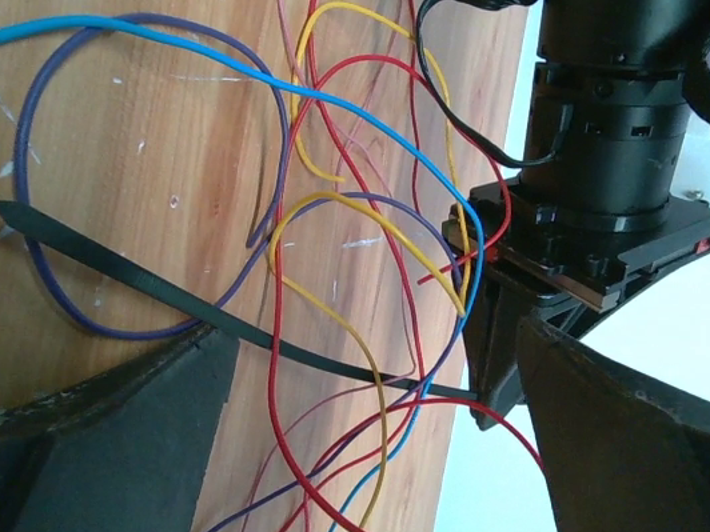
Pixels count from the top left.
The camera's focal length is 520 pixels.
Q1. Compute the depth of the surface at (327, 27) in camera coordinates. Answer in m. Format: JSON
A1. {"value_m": 0.179}

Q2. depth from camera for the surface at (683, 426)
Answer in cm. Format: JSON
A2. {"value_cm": 7.0}

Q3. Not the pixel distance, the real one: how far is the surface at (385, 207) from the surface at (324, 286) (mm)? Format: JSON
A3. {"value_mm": 66}

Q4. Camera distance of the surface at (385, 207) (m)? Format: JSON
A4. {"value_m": 0.259}

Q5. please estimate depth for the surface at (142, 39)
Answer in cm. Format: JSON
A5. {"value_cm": 11.1}

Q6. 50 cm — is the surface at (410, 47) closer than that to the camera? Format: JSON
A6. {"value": true}

